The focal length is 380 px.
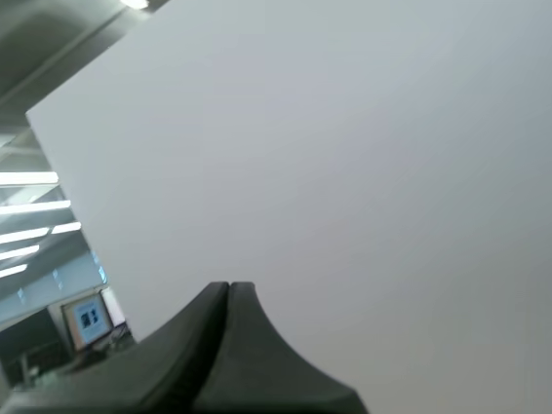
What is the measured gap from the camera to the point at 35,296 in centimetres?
420.0

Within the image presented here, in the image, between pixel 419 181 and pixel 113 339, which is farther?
pixel 113 339

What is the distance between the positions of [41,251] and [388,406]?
15.495 feet

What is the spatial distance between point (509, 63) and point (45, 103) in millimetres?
654

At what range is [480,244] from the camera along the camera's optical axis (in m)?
0.428

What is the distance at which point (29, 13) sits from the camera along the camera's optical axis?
244.4 cm

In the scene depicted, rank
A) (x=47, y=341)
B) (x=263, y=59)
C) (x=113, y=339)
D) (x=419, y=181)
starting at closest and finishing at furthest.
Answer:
1. (x=419, y=181)
2. (x=263, y=59)
3. (x=47, y=341)
4. (x=113, y=339)

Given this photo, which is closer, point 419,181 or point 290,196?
point 419,181

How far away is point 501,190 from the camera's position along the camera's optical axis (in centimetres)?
41.5

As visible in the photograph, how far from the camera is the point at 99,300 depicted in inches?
120.78

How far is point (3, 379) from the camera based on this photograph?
2.316 metres

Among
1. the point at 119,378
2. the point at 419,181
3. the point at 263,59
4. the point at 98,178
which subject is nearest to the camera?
the point at 119,378

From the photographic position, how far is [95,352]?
2.615 metres

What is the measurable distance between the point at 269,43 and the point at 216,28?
78 millimetres

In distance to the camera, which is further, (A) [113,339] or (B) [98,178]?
(A) [113,339]

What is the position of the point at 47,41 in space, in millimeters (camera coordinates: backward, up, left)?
(-2727, 1219, 1680)

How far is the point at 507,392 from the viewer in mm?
437

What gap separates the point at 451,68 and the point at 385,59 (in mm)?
72

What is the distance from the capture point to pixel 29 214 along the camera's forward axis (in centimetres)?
429.1

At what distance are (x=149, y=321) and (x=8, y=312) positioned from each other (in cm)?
444.3

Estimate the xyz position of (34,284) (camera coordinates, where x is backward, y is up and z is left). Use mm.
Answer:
(-4220, -881, 2721)

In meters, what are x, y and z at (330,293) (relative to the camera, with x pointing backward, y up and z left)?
(-0.490, -0.112, -0.069)

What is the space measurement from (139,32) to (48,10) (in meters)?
2.613
